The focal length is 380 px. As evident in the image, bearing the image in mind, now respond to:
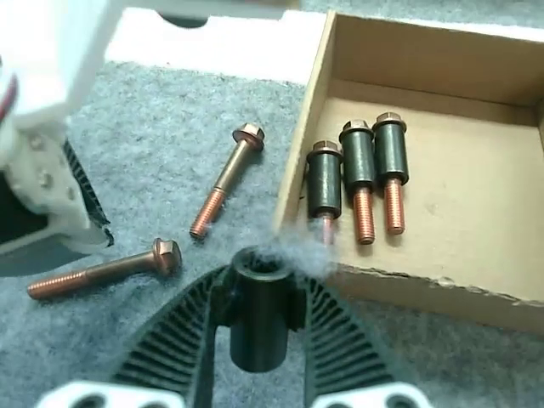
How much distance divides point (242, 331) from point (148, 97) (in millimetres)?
196

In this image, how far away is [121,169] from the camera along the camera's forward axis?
0.230 metres

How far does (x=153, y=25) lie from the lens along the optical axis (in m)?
0.297

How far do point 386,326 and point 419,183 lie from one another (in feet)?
0.285

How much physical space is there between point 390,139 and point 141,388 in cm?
18.3

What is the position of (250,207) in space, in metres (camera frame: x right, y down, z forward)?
(-0.018, 0.002, 0.218)

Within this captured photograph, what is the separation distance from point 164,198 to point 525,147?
22.1 centimetres

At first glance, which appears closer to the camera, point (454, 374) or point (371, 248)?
point (454, 374)

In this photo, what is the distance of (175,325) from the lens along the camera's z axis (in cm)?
9.5

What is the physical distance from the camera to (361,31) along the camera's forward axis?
231mm

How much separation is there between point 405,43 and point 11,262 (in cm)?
22.6

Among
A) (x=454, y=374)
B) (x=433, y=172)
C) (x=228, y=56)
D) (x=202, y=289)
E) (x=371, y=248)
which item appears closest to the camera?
(x=202, y=289)

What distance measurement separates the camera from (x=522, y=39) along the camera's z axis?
0.215 m

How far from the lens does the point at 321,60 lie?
0.202 m

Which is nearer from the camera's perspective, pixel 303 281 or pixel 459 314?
pixel 303 281

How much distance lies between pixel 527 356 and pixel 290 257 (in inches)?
5.49

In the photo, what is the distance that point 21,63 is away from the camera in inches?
3.49

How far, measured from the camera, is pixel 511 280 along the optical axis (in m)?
0.196

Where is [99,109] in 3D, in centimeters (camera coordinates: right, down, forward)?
(-12.1, -6.3, 25.4)

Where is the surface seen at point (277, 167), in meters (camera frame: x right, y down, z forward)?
(-0.003, -0.023, 0.232)

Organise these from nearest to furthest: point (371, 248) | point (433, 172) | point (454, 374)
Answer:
point (454, 374) < point (371, 248) < point (433, 172)

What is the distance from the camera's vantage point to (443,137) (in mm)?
241

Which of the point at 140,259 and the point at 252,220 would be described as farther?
the point at 252,220
